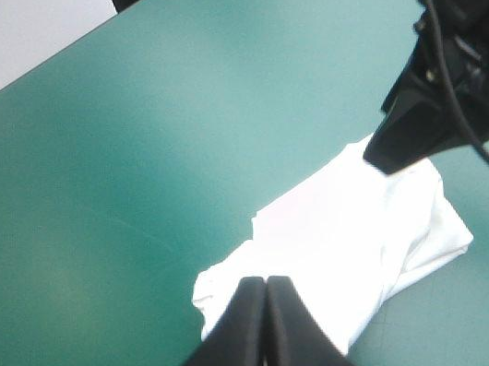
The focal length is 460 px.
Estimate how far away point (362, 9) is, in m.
0.498
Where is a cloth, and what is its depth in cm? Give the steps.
Position in the image: (357, 233)
Edges: (274, 201), (372, 314)
Size in pixels = sqrt((372 - 274)^2 + (314 - 201)^2) = 150 px
True size: about 13.5 cm
Distance = focal length * true size / size in pixels = 460 * 13.5 / 150 = 41.4 cm
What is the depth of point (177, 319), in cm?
42.8
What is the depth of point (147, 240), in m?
0.461
